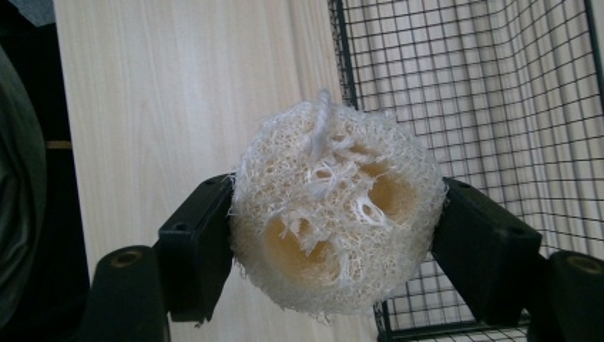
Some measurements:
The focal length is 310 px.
<question>Across, is the loofah sponge seen at (x=338, y=197) bigger than 3 centimeters? Answer in JSON.</question>
<answer>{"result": true}</answer>
